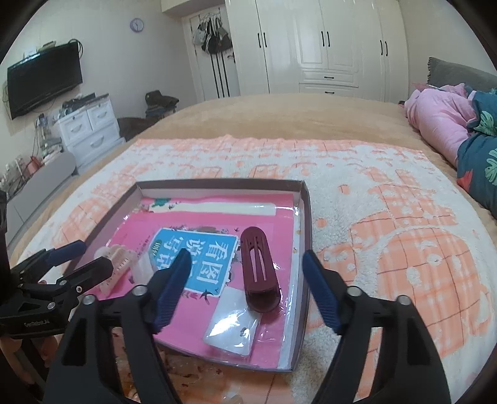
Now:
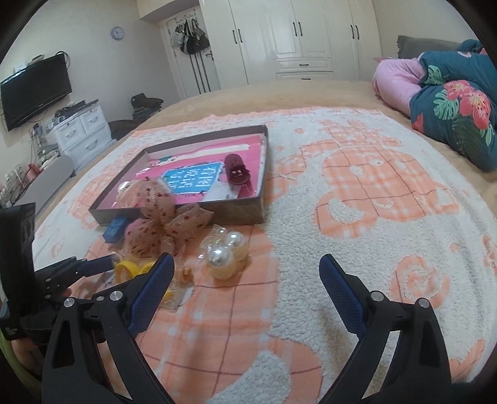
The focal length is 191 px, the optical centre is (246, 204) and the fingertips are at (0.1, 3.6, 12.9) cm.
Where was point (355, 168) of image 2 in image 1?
[413, 272]
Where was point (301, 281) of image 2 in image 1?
out of view
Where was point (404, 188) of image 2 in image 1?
[455, 304]
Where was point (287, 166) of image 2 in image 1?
[332, 265]
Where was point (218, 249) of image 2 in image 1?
out of view
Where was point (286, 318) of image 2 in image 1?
out of view
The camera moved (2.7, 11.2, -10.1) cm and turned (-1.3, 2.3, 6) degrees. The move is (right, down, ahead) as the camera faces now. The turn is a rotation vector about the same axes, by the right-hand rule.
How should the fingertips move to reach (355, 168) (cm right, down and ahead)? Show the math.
Same point in image 1: (413, 272)
Lens distortion: too large to triangulate
Depth by eye ≈ 25.4 cm
Right of the camera ≈ 16.7 cm
Down from the camera ≈ -5.5 cm
From the fingertips = (right, down, depth) - fingertips = (16.7, -5.5, 25.4) - (0.1, 3.6, 12.9) = (16.6, -9.1, 12.5) cm
Between the fingers? no
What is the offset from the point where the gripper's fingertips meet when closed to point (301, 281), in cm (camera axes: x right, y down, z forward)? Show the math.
Same point in image 1: out of view, so can't triangulate
Depth by eye ≈ 14.7 cm
Right of the camera ≈ 4.6 cm
Down from the camera ≈ 6.5 cm
From the fingertips = (right, down, depth) - fingertips = (4.6, 6.5, 14.7) - (0.1, 3.6, 12.9) = (4.5, 2.9, 1.8) cm
Between the fingers? no
